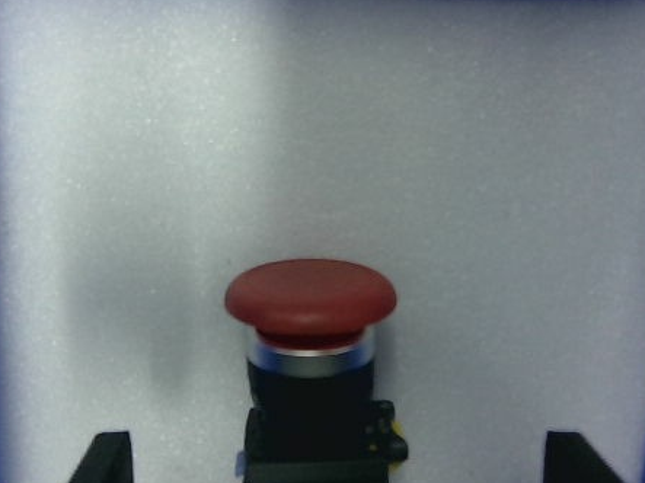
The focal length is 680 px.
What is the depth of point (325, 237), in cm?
18.0
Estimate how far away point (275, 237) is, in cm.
17.9
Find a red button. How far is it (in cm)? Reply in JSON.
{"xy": [306, 303], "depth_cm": 16.1}
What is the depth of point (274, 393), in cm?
16.6
